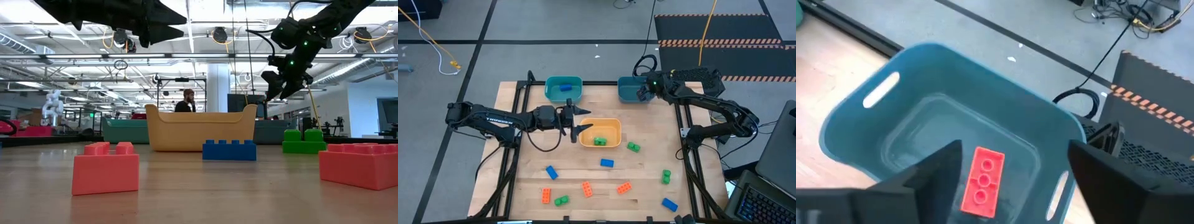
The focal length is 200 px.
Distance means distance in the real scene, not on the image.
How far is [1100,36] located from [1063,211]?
189.4 cm

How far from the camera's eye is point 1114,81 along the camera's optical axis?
1426 mm

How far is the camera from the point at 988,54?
4.566 feet

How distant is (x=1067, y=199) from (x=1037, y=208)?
5.1 cm

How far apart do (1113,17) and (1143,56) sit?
48.5 centimetres

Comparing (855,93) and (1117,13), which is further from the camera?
(1117,13)

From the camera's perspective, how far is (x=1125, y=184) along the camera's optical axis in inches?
2.55

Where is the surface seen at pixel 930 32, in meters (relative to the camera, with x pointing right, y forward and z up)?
(-0.459, 1.404, 0.567)

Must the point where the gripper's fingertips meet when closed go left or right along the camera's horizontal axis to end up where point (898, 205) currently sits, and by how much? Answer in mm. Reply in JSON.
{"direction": "left", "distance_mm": 35}

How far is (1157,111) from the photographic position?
4.414 feet

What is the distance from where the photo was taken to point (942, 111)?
24.8cm

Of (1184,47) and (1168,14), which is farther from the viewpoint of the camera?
(1168,14)

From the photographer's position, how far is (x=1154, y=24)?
71.52 inches

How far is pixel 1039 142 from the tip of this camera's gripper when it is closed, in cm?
13.3

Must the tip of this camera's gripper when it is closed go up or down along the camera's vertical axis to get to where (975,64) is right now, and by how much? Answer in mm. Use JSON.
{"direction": "up", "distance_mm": 68}

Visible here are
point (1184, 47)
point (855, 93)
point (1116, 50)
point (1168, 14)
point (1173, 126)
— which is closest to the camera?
point (855, 93)

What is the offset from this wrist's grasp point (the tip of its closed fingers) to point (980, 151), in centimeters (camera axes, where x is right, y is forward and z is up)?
(-2.7, 9.8, -2.0)

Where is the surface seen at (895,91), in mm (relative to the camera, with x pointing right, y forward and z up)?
(-103, 204, 23)

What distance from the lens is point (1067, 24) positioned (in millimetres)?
1698

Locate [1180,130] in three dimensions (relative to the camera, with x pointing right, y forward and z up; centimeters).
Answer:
(119.6, 128.3, -11.5)

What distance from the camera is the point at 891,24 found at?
1.366 m

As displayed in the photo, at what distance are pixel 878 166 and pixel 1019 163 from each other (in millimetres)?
148

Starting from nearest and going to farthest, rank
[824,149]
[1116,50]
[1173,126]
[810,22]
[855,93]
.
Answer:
[824,149] < [855,93] < [810,22] < [1173,126] < [1116,50]

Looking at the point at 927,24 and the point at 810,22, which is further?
the point at 927,24

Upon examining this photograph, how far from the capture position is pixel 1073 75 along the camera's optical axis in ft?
4.614

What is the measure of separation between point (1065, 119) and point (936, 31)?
1440mm

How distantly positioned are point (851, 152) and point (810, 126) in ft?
0.320
